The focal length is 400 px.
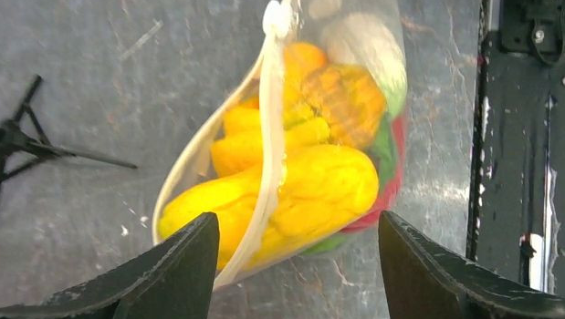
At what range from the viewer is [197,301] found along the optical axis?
119 millimetres

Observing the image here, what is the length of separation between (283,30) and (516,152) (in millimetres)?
298

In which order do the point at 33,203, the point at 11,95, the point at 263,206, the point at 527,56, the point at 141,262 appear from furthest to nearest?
the point at 11,95 → the point at 33,203 → the point at 527,56 → the point at 263,206 → the point at 141,262

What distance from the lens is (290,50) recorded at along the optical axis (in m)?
0.194

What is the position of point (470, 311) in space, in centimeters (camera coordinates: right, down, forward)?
(3.3, 2.6, 6.6)

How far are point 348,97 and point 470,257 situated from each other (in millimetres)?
245

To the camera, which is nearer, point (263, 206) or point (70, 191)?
point (263, 206)

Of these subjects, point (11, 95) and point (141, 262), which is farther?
point (11, 95)

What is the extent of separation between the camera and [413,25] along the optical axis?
0.427 meters

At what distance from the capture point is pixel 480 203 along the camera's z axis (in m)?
0.366

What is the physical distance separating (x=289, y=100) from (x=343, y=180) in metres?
0.047

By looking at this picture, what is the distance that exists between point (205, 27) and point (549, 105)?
38.3 centimetres

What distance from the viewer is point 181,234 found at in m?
0.117

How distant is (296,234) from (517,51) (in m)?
0.346

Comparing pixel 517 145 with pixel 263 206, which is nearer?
pixel 263 206

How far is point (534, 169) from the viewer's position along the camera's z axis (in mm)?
363

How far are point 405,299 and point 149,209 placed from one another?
1.222 ft

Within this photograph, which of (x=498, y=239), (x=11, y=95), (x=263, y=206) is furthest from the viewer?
(x=11, y=95)

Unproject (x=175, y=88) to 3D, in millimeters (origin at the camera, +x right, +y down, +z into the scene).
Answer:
(-123, -82, 465)

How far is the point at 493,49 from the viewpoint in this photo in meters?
0.401

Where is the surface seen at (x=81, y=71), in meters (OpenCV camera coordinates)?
(-0.246, -0.108, 0.497)

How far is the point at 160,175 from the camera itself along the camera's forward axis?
1.445ft

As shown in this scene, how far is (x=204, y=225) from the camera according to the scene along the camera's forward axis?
0.422ft
